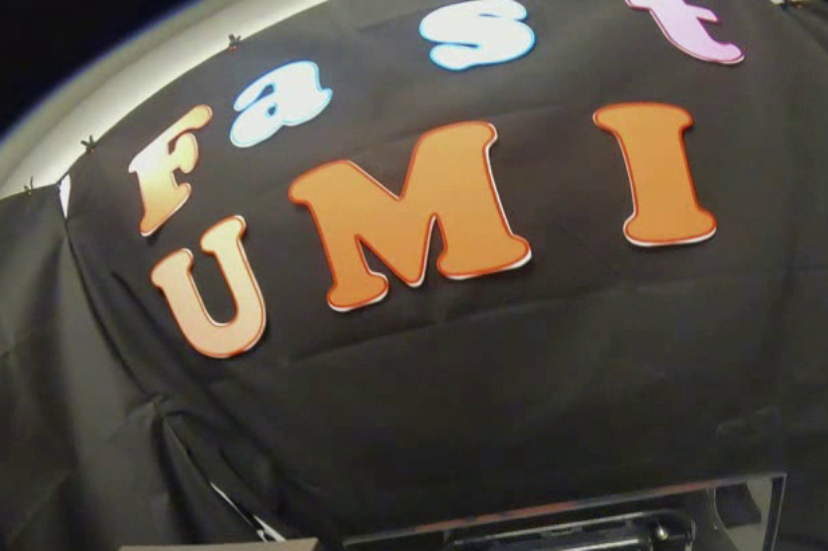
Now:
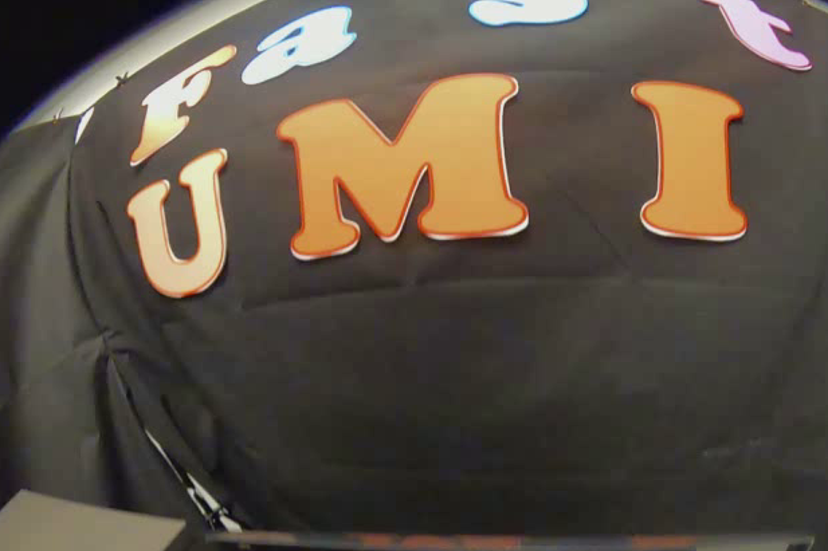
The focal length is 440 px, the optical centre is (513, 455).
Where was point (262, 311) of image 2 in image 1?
[308, 362]
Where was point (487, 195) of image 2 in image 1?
[492, 234]
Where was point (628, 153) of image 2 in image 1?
[603, 177]
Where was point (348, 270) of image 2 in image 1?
[382, 315]
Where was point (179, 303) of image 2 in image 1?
[225, 363]
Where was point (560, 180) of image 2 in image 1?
[550, 211]
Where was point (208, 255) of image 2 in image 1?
[248, 316]
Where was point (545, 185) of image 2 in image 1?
[538, 218]
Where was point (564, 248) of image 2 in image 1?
[565, 271]
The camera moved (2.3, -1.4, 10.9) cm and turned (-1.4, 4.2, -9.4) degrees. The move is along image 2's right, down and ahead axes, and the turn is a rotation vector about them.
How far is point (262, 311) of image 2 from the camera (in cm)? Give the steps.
Match in image 1: (308, 362)
Lens distortion: too large to triangulate
Estimated depth: about 68.9 cm
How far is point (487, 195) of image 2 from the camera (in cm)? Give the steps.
Match in image 1: (492, 234)
Lens distortion: too large to triangulate
Estimated depth: about 53.1 cm
